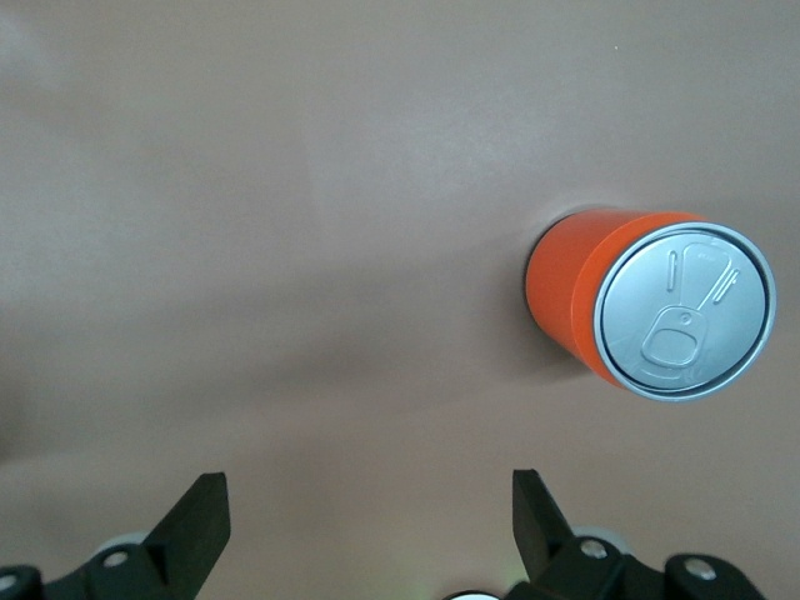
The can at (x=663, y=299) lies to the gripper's right.
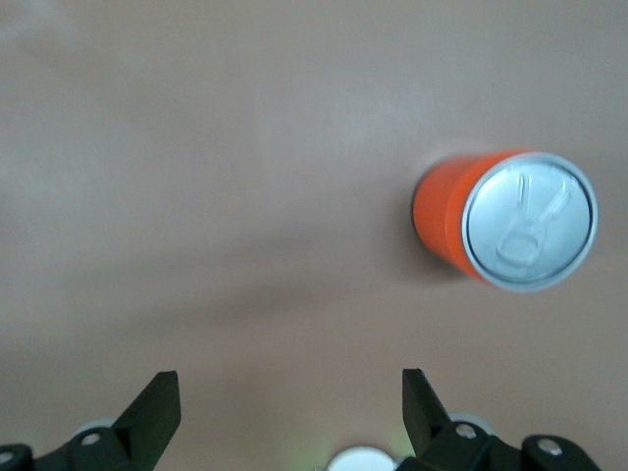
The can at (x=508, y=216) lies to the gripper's right.
